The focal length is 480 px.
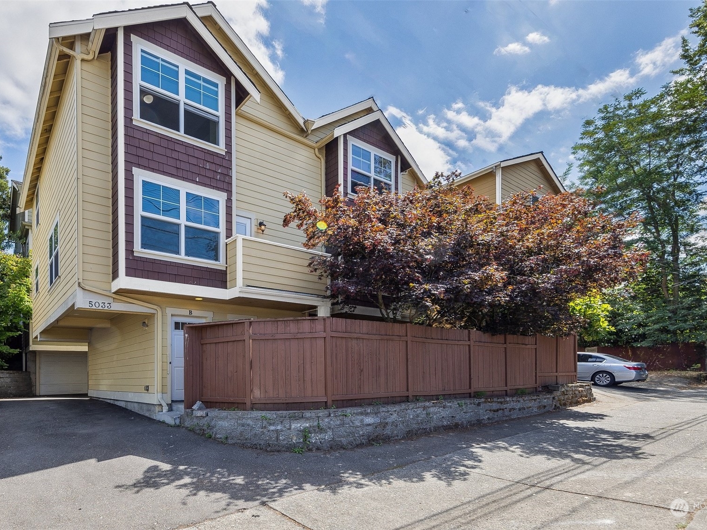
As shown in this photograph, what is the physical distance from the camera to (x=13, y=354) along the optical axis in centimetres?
1898

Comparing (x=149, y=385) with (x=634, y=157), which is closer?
(x=149, y=385)

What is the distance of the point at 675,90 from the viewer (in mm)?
23328

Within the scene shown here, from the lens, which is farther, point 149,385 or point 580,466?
point 149,385

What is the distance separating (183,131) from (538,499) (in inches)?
368

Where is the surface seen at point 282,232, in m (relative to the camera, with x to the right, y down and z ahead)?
(-1.86, -0.84, 12.52)

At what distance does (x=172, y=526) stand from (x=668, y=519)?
15.8ft

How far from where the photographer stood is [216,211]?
10622mm

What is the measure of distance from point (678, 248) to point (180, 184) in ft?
82.6

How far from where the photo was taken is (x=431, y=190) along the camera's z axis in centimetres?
1123

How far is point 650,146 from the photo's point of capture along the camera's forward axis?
24435 mm

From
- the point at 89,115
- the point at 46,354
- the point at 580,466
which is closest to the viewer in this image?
the point at 580,466

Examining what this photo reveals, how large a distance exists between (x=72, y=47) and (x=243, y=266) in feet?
18.2

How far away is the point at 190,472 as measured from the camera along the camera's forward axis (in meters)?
6.46

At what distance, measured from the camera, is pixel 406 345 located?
9368 mm

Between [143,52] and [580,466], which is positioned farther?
[143,52]

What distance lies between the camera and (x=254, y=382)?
805 centimetres

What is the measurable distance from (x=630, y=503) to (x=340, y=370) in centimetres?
458

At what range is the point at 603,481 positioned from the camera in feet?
19.1

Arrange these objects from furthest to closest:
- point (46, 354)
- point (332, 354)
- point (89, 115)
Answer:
point (46, 354) > point (89, 115) > point (332, 354)

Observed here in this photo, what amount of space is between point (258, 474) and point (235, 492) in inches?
26.0

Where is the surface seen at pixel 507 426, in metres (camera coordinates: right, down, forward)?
(3.24, 3.41, 10.00)

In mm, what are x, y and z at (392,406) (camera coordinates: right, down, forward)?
(704, 2533, 8540)
